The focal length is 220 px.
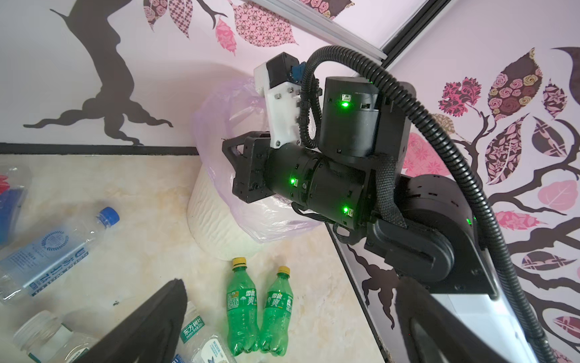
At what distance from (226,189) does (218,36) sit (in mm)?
305

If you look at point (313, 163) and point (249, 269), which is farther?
point (249, 269)

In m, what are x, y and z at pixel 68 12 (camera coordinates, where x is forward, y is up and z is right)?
(0.314, 0.235, -0.329)

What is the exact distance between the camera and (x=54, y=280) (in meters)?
0.37

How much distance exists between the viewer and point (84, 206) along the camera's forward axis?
43.2cm

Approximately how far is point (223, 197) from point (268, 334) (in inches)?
11.61

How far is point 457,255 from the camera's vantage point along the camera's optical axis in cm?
15.0

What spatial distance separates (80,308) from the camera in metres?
0.37

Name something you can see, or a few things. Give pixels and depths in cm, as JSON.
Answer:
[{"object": "bin", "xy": [208, 214], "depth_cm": 42.2}]

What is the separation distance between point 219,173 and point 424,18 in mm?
623

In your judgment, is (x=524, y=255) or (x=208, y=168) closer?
(x=208, y=168)

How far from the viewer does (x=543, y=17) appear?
0.41 m

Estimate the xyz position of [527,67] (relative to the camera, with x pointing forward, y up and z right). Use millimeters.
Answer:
(436, 214, 478)

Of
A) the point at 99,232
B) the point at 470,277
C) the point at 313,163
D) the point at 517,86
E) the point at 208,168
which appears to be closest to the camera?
the point at 470,277

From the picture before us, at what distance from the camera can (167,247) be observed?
0.48 m

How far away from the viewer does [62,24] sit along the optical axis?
0.32 metres

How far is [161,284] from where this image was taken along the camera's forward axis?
445 millimetres

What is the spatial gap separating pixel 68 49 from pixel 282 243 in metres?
0.58
